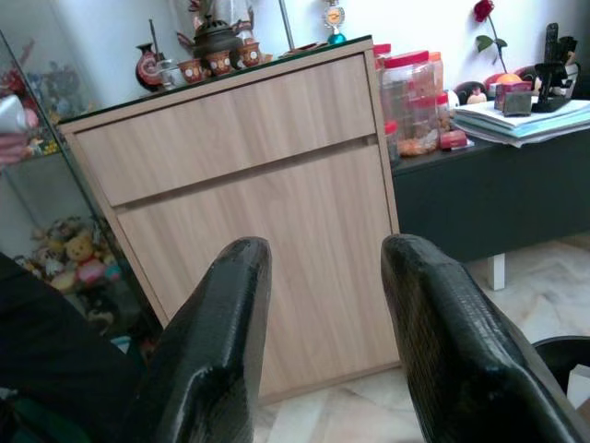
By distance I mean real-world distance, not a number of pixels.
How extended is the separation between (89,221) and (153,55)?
56.3 centimetres

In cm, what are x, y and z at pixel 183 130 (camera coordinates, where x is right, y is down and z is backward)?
(-21.1, -17.1, -69.9)

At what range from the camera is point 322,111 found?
71.2 cm

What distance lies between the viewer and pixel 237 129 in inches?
27.93

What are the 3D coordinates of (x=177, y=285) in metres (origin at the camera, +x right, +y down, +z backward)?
(-0.266, 0.142, -0.834)

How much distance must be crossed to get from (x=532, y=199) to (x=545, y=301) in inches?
14.77

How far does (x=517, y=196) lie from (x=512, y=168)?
8.6 cm

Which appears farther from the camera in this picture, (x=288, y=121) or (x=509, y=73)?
(x=509, y=73)

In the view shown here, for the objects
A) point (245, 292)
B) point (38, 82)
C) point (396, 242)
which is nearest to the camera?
point (245, 292)

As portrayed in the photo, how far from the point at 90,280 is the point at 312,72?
0.832 m

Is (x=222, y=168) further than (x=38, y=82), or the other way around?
(x=38, y=82)

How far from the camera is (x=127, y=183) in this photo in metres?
0.726

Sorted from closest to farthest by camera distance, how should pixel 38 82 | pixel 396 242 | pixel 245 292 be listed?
pixel 245 292 → pixel 396 242 → pixel 38 82

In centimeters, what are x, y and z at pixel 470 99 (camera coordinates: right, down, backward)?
(55.5, -39.2, -118.6)

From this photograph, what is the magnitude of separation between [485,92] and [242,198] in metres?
0.932

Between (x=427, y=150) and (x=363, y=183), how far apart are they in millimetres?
330

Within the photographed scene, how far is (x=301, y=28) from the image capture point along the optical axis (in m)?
1.149

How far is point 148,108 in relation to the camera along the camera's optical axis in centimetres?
67.9

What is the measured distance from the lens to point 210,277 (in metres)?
0.075

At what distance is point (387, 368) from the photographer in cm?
104.6

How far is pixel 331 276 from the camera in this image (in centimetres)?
87.2

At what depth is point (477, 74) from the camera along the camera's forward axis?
4.156 feet

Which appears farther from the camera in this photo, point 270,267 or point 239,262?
point 270,267
